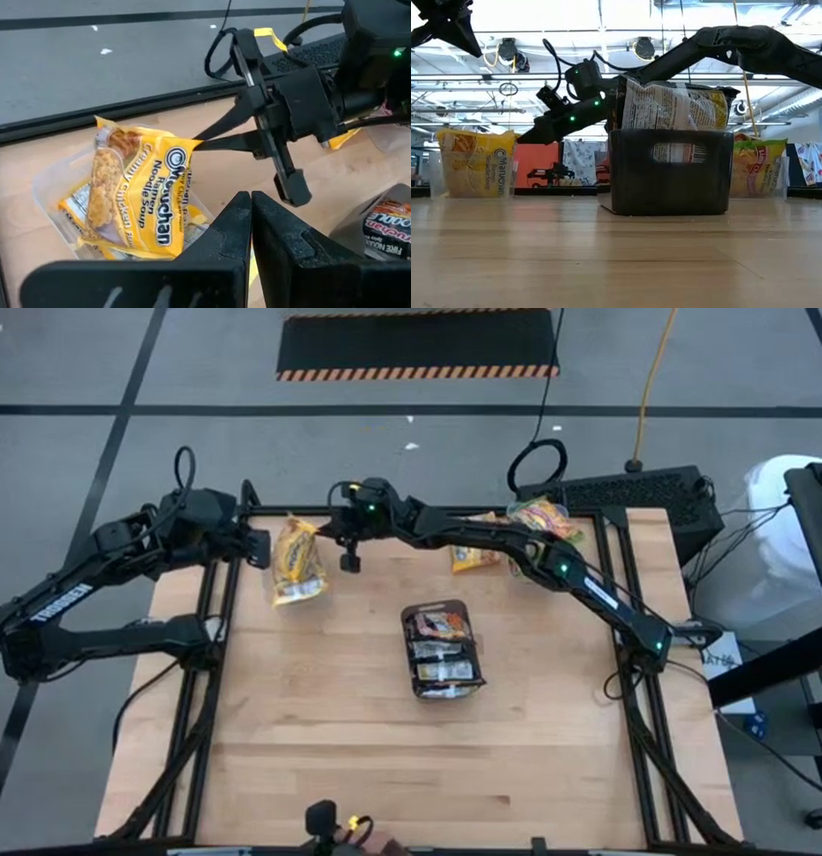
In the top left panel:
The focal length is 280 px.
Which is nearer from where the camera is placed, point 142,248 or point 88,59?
point 142,248

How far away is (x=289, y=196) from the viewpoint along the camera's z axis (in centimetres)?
26.0

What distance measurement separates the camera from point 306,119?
0.220 meters

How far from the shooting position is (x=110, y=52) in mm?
1518

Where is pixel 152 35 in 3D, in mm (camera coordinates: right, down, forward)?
(-304, -692, 1649)

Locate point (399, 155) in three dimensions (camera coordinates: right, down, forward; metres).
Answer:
(0.401, 0.003, 0.540)

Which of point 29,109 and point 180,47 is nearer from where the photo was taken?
point 29,109

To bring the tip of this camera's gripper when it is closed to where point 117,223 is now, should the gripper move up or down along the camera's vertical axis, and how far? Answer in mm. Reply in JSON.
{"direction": "down", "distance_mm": 49}

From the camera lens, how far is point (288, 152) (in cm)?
27.1

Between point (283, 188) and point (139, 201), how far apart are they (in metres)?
0.144

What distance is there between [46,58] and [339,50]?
4.457 feet

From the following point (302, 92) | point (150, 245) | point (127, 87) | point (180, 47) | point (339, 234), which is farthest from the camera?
point (180, 47)

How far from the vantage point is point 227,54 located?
168.5cm

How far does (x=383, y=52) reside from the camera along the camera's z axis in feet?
0.691

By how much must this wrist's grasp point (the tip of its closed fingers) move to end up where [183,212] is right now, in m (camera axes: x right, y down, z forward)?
(-0.041, 0.040, 0.177)

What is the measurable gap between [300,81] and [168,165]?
5.91 inches

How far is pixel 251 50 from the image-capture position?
0.266 meters

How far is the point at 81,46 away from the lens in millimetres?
1488

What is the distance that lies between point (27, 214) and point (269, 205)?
1.114ft

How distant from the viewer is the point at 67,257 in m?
0.324

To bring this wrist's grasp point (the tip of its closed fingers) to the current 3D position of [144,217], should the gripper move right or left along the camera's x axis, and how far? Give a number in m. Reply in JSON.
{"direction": "left", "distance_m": 0.078}

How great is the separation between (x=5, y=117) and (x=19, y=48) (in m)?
0.391

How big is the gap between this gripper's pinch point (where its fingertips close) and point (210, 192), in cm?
29.5

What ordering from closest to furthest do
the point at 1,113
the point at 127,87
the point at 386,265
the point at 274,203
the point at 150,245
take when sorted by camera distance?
the point at 386,265 < the point at 274,203 < the point at 150,245 < the point at 1,113 < the point at 127,87

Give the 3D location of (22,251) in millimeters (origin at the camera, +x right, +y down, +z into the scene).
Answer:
(-200, 108, 317)

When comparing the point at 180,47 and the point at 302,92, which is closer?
the point at 302,92

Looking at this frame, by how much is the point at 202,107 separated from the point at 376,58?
285mm
